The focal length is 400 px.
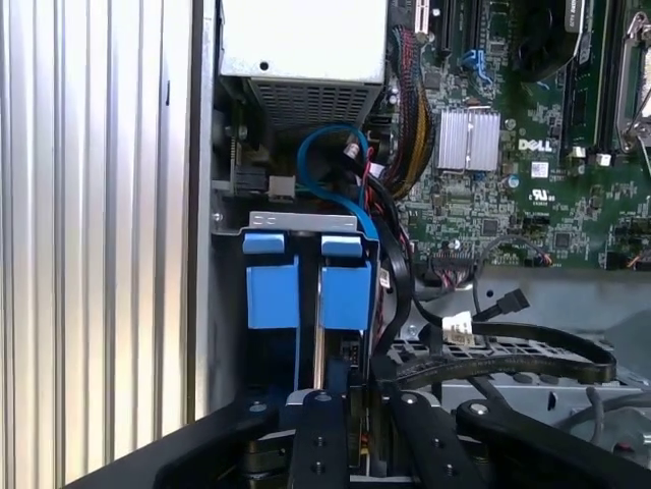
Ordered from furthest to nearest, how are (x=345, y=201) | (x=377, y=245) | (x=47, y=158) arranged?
(x=47, y=158) → (x=345, y=201) → (x=377, y=245)

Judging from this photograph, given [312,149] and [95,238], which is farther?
[95,238]

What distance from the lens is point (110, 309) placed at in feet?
1.032

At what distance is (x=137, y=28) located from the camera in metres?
0.303

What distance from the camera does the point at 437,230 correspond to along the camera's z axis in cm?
30.3

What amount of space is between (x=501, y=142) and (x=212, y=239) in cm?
23.9

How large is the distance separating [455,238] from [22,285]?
337mm

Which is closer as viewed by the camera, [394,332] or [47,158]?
[394,332]

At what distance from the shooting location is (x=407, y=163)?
23.2cm

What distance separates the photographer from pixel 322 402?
0.370 feet

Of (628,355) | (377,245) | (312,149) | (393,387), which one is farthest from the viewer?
(628,355)

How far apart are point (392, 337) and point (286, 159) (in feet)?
0.395

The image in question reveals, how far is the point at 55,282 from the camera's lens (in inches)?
12.26

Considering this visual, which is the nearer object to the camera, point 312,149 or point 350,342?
point 350,342

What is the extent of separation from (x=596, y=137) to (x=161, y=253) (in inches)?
12.86

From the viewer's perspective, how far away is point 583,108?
281 mm

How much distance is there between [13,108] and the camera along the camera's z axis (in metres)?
0.301

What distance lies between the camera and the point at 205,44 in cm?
14.5

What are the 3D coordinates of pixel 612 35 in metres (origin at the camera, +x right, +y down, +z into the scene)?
(0.204, -0.151, 0.282)

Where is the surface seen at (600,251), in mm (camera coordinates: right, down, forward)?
(215, 2, 311)

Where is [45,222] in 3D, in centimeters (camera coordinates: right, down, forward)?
(-21.7, -2.0, 30.8)

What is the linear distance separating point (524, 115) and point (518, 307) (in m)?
0.142

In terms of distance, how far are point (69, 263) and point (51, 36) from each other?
17.1cm
